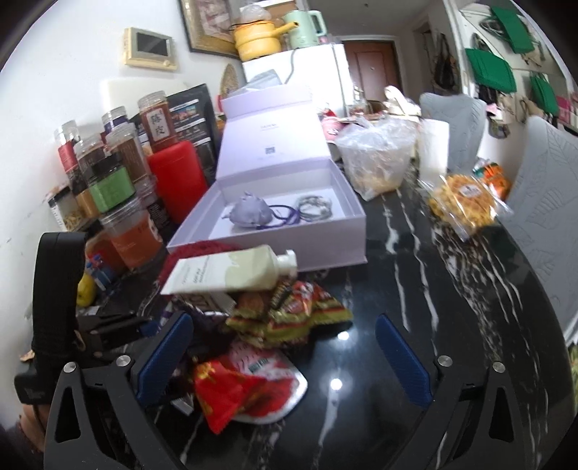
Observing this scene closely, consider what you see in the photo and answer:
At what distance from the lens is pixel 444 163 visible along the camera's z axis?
0.289 metres

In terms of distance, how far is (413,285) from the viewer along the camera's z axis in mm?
192

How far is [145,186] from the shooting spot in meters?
0.317

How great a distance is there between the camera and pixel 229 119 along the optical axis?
49.0 centimetres

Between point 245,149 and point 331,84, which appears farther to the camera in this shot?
point 331,84

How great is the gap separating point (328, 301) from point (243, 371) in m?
0.088

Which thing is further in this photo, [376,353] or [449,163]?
[449,163]

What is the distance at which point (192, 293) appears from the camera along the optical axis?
0.149 metres

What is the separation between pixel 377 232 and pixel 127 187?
1.183 feet

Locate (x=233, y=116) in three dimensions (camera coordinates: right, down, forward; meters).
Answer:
(-0.129, -0.332, 0.490)

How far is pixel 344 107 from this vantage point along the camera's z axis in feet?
2.953

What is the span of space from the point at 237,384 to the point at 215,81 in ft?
3.570

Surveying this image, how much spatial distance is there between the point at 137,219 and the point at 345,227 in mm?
286

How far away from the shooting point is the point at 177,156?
340 mm

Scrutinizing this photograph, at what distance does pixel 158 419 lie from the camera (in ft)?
0.407

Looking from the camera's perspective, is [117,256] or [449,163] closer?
[117,256]

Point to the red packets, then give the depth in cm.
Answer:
(249, 387), 12.1 cm

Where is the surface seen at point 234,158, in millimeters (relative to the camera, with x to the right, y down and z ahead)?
(-100, -179, 417)
